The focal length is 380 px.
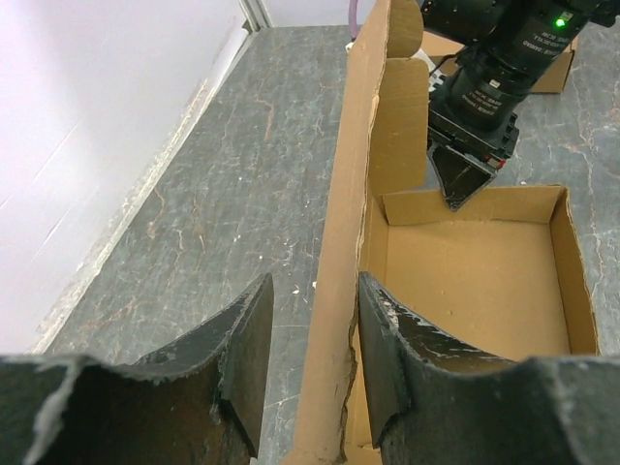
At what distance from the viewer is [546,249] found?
40.2cm

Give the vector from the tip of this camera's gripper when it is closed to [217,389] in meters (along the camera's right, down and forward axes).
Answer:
(-0.015, 0.008, -0.083)

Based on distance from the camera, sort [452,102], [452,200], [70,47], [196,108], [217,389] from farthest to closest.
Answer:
[196,108]
[70,47]
[452,200]
[452,102]
[217,389]

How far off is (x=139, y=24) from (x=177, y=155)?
0.210m

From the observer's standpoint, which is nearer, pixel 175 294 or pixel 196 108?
pixel 175 294

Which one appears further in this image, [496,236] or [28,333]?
[28,333]

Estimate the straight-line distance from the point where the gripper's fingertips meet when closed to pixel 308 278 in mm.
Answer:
324

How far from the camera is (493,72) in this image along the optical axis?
28.4 cm

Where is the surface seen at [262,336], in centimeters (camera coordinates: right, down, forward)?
(-1.6, 3.1, 11.3)

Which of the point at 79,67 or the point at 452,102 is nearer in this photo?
the point at 452,102

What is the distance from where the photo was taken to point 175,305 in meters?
0.510

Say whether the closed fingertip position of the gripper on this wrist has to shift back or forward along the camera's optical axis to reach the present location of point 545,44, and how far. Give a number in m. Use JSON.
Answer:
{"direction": "forward", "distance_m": 0.109}

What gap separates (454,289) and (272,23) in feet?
2.328

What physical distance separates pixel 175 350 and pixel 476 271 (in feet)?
1.290

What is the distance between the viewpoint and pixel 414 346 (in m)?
0.078

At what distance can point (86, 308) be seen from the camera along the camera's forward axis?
0.554 metres

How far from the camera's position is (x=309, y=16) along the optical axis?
772 mm

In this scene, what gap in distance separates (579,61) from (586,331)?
1.281 feet

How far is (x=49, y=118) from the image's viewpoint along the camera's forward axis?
1.635ft

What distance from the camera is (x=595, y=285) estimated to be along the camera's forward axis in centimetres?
37.2

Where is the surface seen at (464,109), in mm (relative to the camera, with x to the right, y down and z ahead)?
(125, -103, 316)

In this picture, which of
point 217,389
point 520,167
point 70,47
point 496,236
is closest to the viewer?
point 217,389

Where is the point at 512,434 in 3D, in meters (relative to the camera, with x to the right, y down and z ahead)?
(0.020, 0.020, 0.037)

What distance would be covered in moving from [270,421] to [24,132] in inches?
18.41

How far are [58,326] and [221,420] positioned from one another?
0.609 metres

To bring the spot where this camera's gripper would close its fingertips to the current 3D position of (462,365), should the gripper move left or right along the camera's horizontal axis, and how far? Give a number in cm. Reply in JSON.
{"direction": "right", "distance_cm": 2.7}

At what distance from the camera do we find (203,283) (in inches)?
20.23
